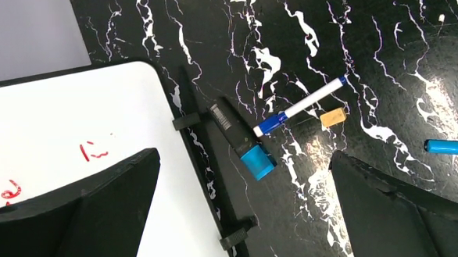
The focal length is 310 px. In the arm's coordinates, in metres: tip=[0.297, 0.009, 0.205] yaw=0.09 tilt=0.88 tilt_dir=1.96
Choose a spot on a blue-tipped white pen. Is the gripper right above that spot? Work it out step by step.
Blue-tipped white pen: pixel (298, 108)
Spot straight below the gripper: (307, 129)
Offset right in the picture: about -0.008 m
Offset up in the picture: about 0.022 m
Picture right, in the arm's axes = (cos(yaw), sin(yaw)) = (cos(0.09), sin(0.09)) = (0.996, 0.090)
Picture up, in the arm's axes = (-sin(yaw), cos(yaw)) = (-0.090, 0.996)
Move = offset right * picture right + offset up * picture up = -0.008 * (0.996, 0.090) + 0.022 * (-0.090, 0.996) = (-0.010, 0.021) m
Target = tip + move = (0.297, 0.009) + (-0.010, 0.021) = (0.287, 0.030) m
Distance to move = sqrt((-0.010)^2 + 0.021^2) = 0.023 m
Lined up (within 0.02 m)? 0.023 >= 0.02, so no
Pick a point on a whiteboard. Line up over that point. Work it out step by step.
Whiteboard: pixel (92, 123)
Spot straight below the gripper: (307, 129)
Offset right in the picture: about -0.199 m
Offset up in the picture: about 0.005 m
Picture right, in the arm's axes = (cos(yaw), sin(yaw)) = (cos(0.09), sin(0.09)) = (0.996, 0.090)
Picture up, in the arm's axes = (-sin(yaw), cos(yaw)) = (-0.090, 0.996)
Move = offset right * picture right + offset up * picture up = -0.199 * (0.996, 0.090) + 0.005 * (-0.090, 0.996) = (-0.199, -0.013) m
Target = tip + move = (0.297, 0.009) + (-0.199, -0.013) = (0.098, -0.004) m
Distance to move = sqrt((-0.199)^2 + (-0.013)^2) = 0.199 m
Already lined up (within 0.02 m)? 0.199 >= 0.02, so no
